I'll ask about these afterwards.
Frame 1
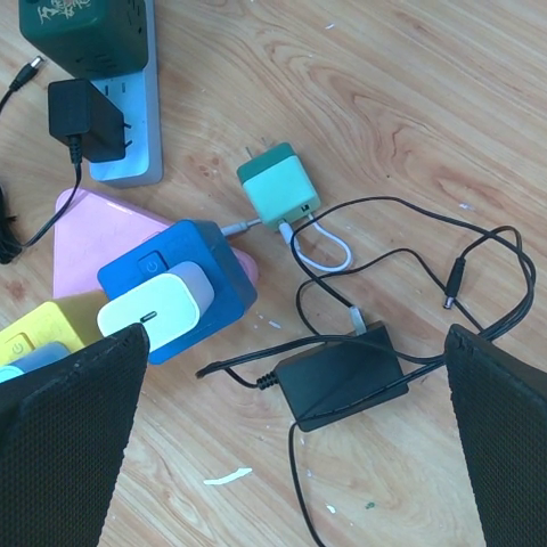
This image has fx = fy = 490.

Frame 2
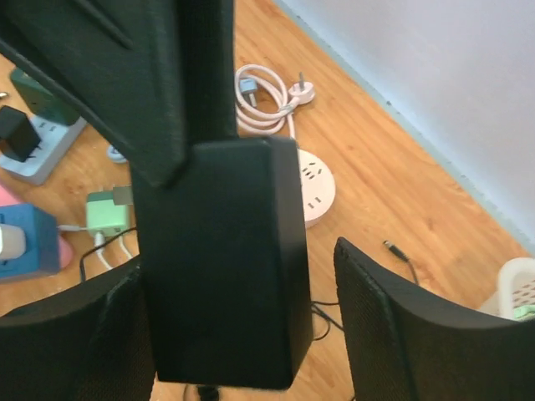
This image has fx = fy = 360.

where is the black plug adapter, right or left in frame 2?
left
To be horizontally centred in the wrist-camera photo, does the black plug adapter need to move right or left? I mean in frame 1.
right
